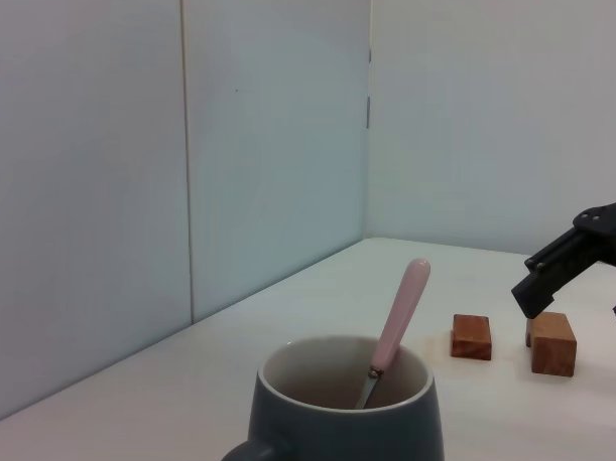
What's the length of the vector from the spoon at column 395, row 326 to the spot at column 206, row 235?
A) 11.9 inches
B) 6.1 inches
A
What's the length of the vector from the spot at column 10, row 370 to the spot at column 260, row 168?
A) 23.0 inches
B) 43.6 inches
C) 82.6 inches
D) 12.2 inches
D
What's the length of the vector from the spot at column 233, row 107 to the spot at column 299, row 94?
A) 1.4 inches
B) 9.1 inches
C) 4.9 inches
D) 2.6 inches
C
What's the length of the vector from the spot at column 105, row 88 to the spot at column 409, row 408?
A) 12.5 inches
B) 25.4 inches
A
Does the gap between the lens and the spoon at column 395, row 326 exceed 8 inches?
A) No
B) Yes
B
Guess how far the spot at column 233, row 107 is from the lens.
A) 33.5 inches
B) 10.2 inches
C) 15.1 inches
D) 22.5 inches
D
Depth of the spot at column 206, row 235 minus depth of the spot at column 409, row 408?
A) 18.8 inches
B) 8.2 inches
C) 12.4 inches
C
